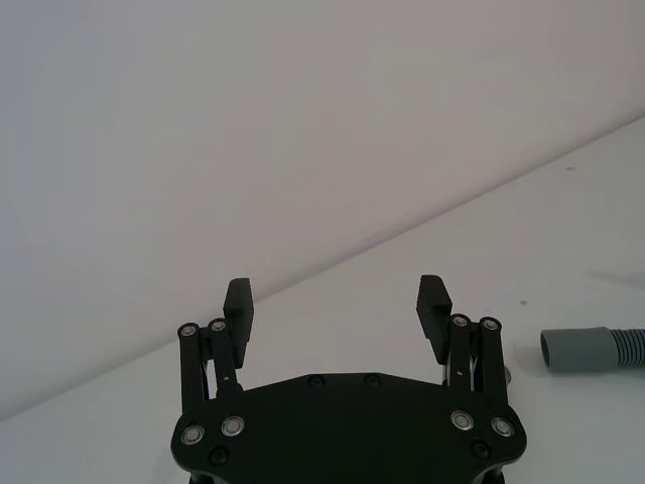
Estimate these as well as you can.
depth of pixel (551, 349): 24.9 cm
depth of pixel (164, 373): 28.4 cm
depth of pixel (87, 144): 25.1 cm
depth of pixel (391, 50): 34.0 cm
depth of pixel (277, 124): 31.3 cm
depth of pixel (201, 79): 27.1 cm
